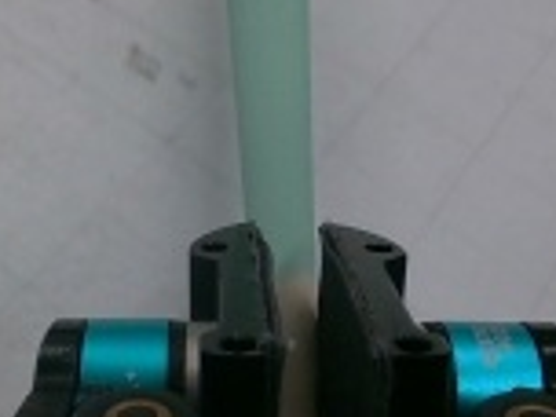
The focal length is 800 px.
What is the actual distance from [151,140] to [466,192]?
62mm

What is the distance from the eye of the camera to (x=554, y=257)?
15.6 centimetres

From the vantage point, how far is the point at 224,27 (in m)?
0.170

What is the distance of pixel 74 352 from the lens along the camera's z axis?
7.9 cm

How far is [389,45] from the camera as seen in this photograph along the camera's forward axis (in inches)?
6.96

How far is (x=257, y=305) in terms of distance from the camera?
0.082 meters

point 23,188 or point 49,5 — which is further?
point 49,5

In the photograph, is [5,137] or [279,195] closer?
[279,195]

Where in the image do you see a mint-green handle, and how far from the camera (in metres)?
(268, 38), 0.119 metres

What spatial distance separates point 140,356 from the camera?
7.9 centimetres

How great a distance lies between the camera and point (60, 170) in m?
0.143

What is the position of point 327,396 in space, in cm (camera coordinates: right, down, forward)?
(0.5, 2.2, 9.0)

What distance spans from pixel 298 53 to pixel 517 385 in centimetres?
6.1

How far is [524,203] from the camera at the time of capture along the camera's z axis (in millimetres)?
161

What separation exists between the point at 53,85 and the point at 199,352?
0.094 m

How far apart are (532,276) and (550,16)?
0.234 feet

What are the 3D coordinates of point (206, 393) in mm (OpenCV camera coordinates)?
(-7, 18, 74)

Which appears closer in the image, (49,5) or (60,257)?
(60,257)
